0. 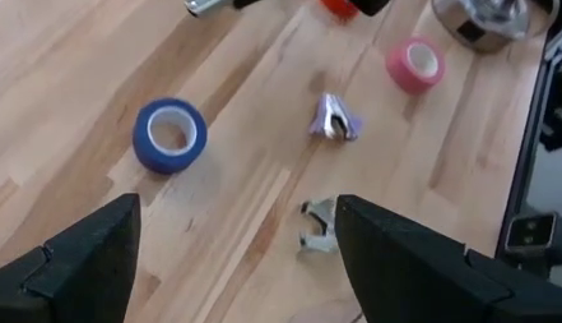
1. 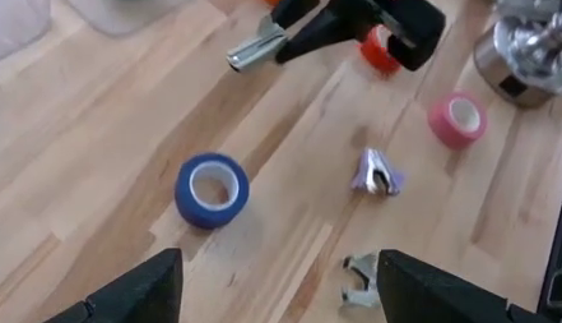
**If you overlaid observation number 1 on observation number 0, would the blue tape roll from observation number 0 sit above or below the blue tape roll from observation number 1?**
above

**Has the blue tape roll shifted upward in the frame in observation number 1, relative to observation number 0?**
no

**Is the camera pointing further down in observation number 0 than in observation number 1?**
yes

